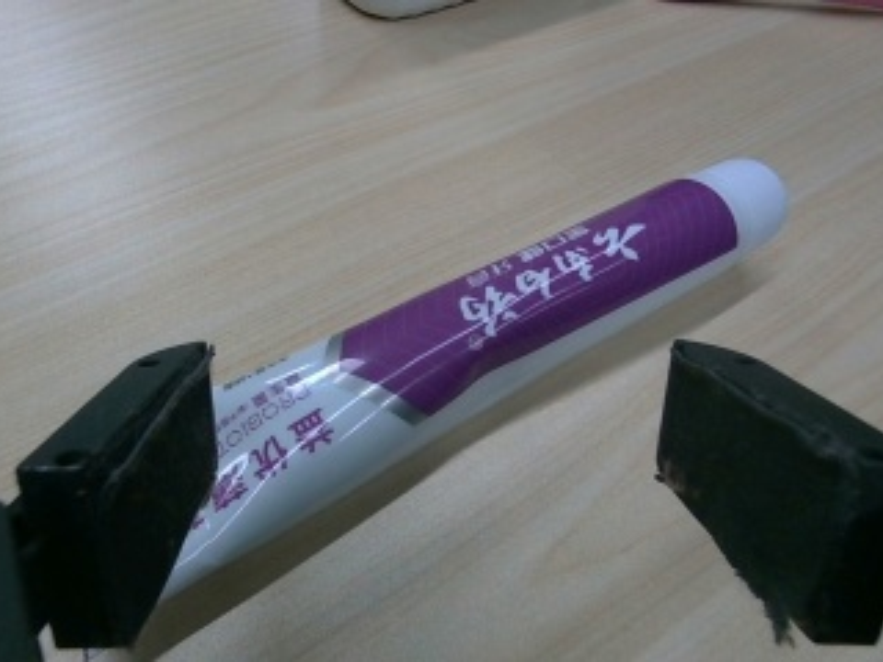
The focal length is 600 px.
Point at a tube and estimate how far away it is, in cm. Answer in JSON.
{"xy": [338, 409], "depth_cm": 12.7}
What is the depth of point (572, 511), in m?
0.135
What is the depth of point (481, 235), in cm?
18.9
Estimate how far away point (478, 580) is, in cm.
12.6
